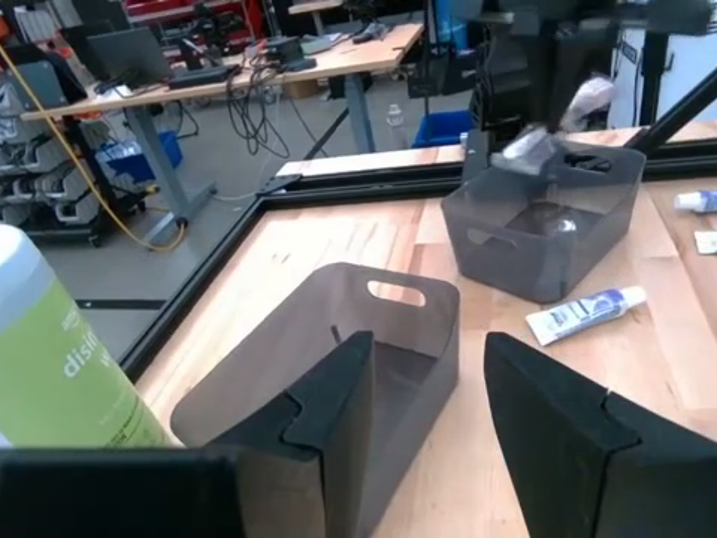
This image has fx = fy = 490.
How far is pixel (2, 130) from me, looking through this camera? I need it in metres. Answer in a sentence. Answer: It's about 2.570 m away.
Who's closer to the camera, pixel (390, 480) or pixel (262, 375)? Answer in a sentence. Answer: Pretty sure it's pixel (390, 480).
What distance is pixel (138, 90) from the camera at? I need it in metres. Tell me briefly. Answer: 2.265 m from the camera.
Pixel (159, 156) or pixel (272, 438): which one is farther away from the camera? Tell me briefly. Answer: pixel (159, 156)
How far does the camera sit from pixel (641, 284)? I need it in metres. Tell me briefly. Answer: Roughly 0.440 m from the viewpoint.
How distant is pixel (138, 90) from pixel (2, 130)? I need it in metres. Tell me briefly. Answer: Straight line: 0.877 m.
